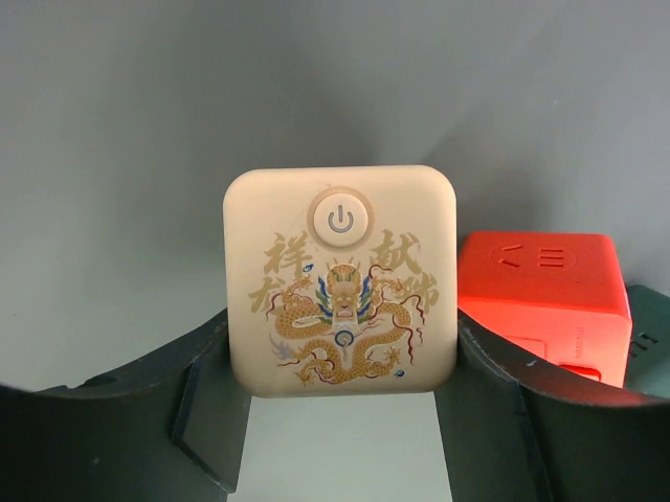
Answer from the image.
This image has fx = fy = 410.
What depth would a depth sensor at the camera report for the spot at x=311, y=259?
roughly 9.9 cm
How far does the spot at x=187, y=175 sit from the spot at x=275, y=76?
roughly 4.8 cm
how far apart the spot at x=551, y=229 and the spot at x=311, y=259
roughly 15.5 cm
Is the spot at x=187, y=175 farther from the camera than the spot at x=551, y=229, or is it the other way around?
the spot at x=551, y=229
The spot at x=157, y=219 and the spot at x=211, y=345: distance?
roughly 7.4 cm
